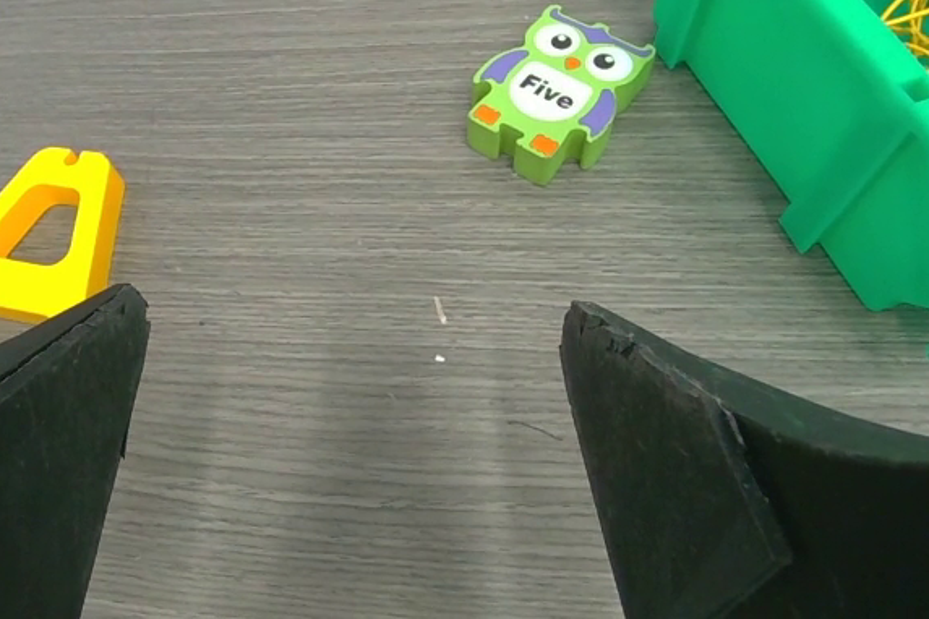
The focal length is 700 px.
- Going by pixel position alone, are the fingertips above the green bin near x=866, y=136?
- No.
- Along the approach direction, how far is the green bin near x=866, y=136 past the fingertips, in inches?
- Approx. 2.3in.
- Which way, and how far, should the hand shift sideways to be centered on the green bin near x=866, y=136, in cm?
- That's 14.0cm to the right.
